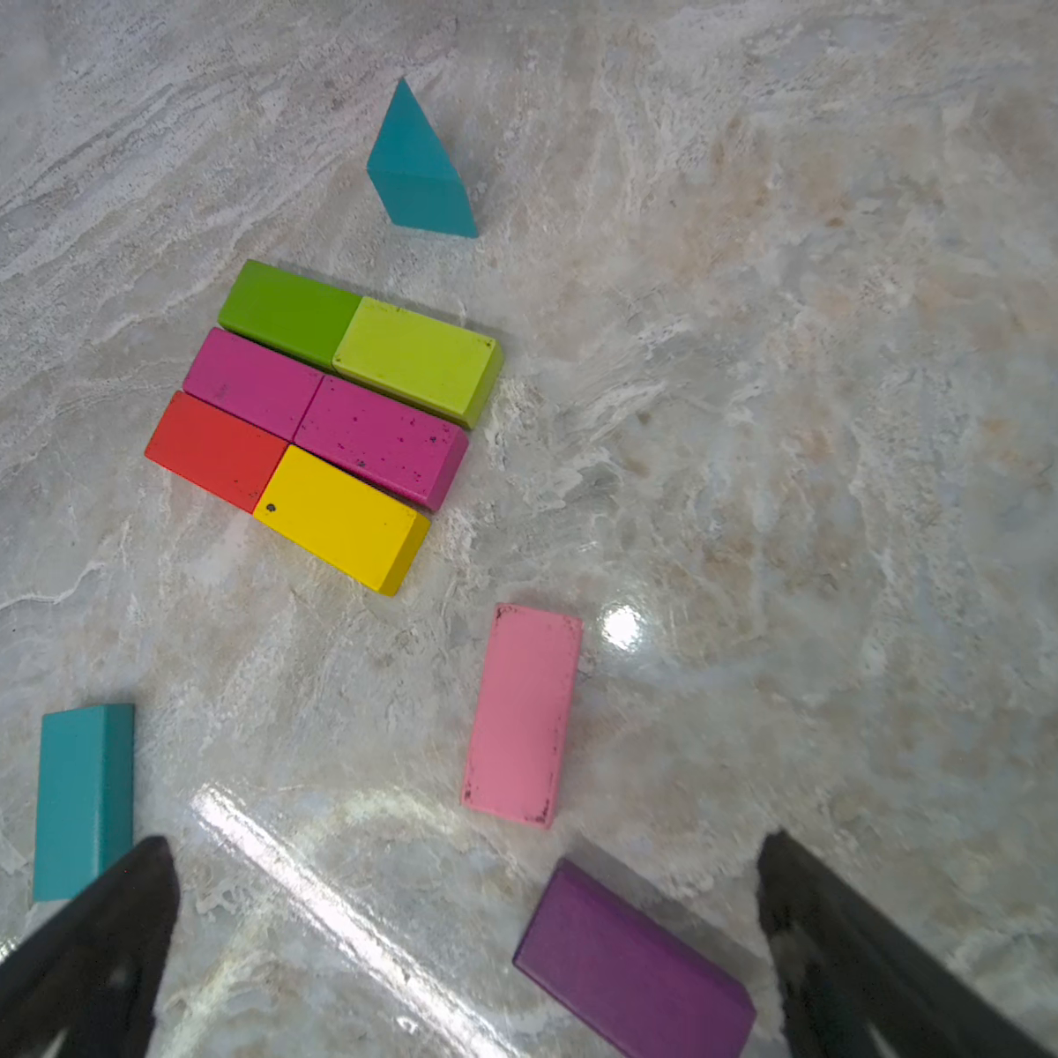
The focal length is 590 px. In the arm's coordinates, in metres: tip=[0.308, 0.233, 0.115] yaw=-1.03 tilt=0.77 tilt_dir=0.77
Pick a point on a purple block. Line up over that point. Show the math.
Purple block: pixel (663, 1004)
Spot straight below the gripper: (543, 796)
Error right in the picture ≈ 0.032 m
Error up in the picture ≈ -0.048 m
Picture right, in the arm's axes = (cos(yaw), sin(yaw)) = (cos(-1.03), sin(-1.03)) = (0.515, -0.857)
Picture up, in the arm's axes = (-sin(yaw), cos(yaw)) = (0.857, 0.515)
Move = error right × picture right + error up × picture up = 0.032 × (0.515, -0.857) + (-0.048) × (0.857, 0.515) = (-0.025, -0.052) m
Goal = tip + move = (0.308, 0.233) + (-0.025, -0.052) = (0.283, 0.181) m
Length of the move = √((-0.025)² + (-0.052)²) = 0.058 m
Lined up already (within 0.02 m)? 0.058 ≥ 0.02, so no
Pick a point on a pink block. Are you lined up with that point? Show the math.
Pink block: pixel (516, 751)
Spot straight below the gripper: (543, 796)
Error right in the picture ≈ -0.008 m
Error up in the picture ≈ 0.012 m
Picture right, in the arm's axes = (cos(yaw), sin(yaw)) = (cos(-1.03), sin(-1.03)) = (0.515, -0.857)
Picture up, in the arm's axes = (-sin(yaw), cos(yaw)) = (0.857, 0.515)
Move = error right × picture right + error up × picture up = -0.008 × (0.515, -0.857) + 0.012 × (0.857, 0.515) = (0.006, 0.013) m
Goal = tip + move = (0.308, 0.233) + (0.006, 0.013) = (0.314, 0.246) m
Length of the move = √(0.006² + 0.013²) = 0.014 m
Lined up (within 0.02 m)? 0.014 < 0.02, so yes
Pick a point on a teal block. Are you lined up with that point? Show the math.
Teal block: pixel (86, 736)
Spot straight below the gripper: (543, 796)
Error right in the picture ≈ -0.167 m
Error up in the picture ≈ 0.013 m
Picture right, in the arm's axes = (cos(yaw), sin(yaw)) = (cos(-1.03), sin(-1.03)) = (0.515, -0.857)
Picture up, in the arm's axes = (-sin(yaw), cos(yaw)) = (0.857, 0.515)
Move = error right × picture right + error up × picture up = -0.167 × (0.515, -0.857) + 0.013 × (0.857, 0.515) = (-0.075, 0.150) m
Goal = tip + move = (0.308, 0.233) + (-0.075, 0.150) = (0.233, 0.383) m
Length of the move = √((-0.075)² + 0.150²) = 0.168 m
Lined up (within 0.02 m)? 0.168 ≥ 0.02, so no
